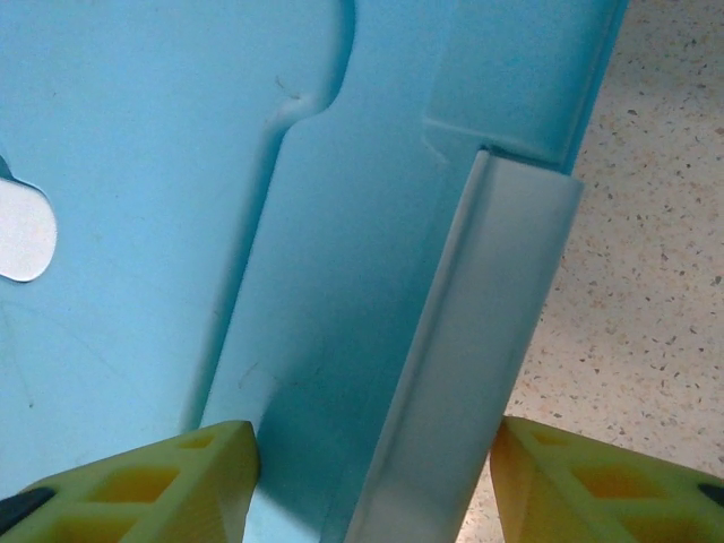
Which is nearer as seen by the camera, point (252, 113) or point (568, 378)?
point (252, 113)

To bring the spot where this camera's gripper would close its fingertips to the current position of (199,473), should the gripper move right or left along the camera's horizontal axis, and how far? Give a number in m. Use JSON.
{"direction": "left", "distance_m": 0.026}

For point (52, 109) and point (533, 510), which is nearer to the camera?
point (533, 510)

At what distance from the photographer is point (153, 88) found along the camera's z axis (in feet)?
0.332

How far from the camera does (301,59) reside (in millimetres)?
88

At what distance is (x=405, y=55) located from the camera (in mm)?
78

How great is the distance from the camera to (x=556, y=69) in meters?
0.068

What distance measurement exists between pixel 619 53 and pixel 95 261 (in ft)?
0.836

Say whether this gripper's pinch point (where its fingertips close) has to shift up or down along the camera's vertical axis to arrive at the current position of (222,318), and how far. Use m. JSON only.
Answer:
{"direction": "up", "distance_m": 0.025}

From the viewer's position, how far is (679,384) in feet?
0.700

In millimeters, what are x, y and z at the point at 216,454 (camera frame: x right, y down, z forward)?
(-25, 30, 74)

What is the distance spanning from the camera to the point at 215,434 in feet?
0.266

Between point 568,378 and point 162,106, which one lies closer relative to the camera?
point 162,106

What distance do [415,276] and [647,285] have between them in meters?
0.193

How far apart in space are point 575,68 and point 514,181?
2.0cm

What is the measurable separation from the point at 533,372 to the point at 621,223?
0.089 m

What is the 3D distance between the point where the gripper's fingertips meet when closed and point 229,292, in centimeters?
4.4

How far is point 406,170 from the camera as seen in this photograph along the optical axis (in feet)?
0.258

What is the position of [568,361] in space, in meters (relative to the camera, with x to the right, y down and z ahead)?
(0.107, 0.045, 0.231)

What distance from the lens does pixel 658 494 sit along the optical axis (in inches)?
2.44

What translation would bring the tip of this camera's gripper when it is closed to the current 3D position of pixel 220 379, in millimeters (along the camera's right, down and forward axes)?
(-33, -12, 4)

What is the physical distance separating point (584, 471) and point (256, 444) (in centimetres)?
6.3

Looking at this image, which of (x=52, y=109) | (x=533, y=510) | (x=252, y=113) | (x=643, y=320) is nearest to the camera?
(x=533, y=510)

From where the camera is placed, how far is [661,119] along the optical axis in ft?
0.716

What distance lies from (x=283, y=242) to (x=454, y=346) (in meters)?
0.040

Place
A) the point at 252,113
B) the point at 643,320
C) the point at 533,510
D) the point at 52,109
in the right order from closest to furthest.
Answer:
the point at 533,510 → the point at 252,113 → the point at 52,109 → the point at 643,320

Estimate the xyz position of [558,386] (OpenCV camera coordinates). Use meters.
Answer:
(0.103, 0.058, 0.232)
